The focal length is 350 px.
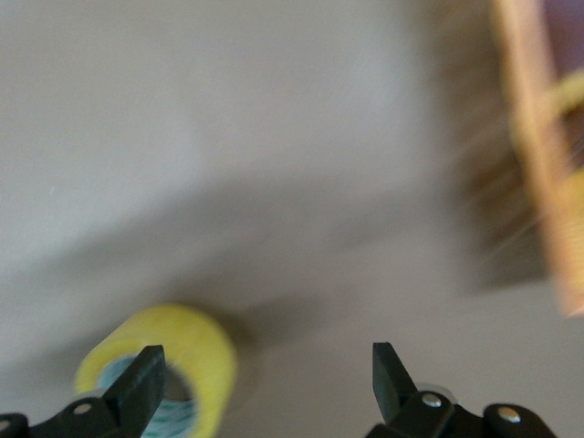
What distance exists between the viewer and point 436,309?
268 mm

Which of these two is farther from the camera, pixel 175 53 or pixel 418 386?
pixel 418 386

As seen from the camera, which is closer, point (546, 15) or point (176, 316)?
point (546, 15)

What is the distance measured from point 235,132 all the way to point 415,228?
148mm

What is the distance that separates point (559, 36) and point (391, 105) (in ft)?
0.317

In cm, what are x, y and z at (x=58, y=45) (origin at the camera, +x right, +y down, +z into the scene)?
(-17.1, -12.7, 25.4)

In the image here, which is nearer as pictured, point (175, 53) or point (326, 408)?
point (175, 53)

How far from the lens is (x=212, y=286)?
28.0 centimetres

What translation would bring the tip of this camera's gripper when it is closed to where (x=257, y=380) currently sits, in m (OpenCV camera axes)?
(-0.019, 0.073, 0.129)

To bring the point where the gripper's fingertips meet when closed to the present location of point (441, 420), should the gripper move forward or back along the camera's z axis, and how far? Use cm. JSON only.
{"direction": "back", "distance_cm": 6.8}

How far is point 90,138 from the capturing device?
0.265 metres

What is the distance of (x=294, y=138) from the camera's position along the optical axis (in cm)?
25.2

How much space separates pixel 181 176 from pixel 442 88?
19.4 centimetres

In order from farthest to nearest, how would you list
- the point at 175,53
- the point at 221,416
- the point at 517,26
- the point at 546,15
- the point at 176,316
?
the point at 221,416, the point at 176,316, the point at 175,53, the point at 546,15, the point at 517,26

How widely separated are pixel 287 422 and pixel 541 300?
8.75 inches

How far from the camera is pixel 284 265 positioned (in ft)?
0.892

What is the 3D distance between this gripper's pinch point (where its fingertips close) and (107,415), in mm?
77

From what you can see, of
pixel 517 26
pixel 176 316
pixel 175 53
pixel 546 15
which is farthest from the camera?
pixel 176 316

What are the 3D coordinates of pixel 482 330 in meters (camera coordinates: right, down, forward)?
(0.144, 0.084, 0.267)

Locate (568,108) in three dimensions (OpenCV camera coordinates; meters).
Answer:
(0.169, -0.069, 0.216)

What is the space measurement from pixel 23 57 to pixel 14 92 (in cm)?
2.7

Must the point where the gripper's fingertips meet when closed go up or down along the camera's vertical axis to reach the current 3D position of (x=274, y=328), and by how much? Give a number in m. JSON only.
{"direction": "down", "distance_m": 0.026}

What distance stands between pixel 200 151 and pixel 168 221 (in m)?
0.060

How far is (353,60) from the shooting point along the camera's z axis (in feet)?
0.779

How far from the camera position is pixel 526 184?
0.239 metres

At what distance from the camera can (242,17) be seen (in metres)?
0.239

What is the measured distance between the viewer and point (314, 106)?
0.809 ft
